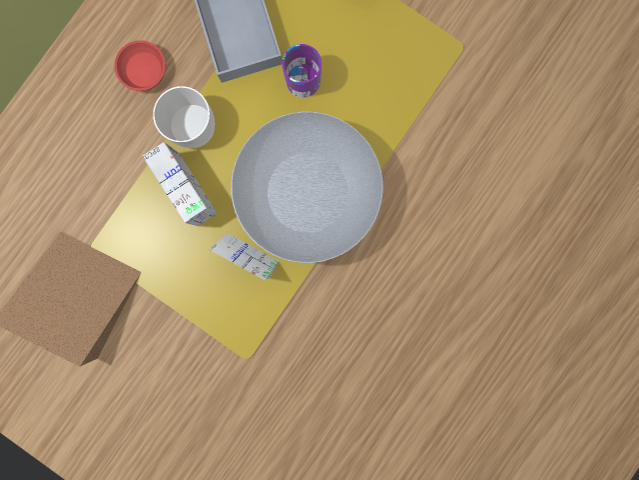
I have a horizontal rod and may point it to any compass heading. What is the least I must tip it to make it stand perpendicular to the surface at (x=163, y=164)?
90°.
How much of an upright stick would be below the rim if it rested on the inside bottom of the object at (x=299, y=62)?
1.8 inches.
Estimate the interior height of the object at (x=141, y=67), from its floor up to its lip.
0.5 inches.
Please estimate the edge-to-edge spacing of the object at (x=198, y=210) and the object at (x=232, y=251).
1.0 inches.
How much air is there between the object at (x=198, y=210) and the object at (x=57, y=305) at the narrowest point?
3.4 inches.
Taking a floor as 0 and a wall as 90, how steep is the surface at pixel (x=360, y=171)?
41°.
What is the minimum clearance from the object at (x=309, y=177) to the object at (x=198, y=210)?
1.1 inches.
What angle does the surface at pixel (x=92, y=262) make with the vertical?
71°.
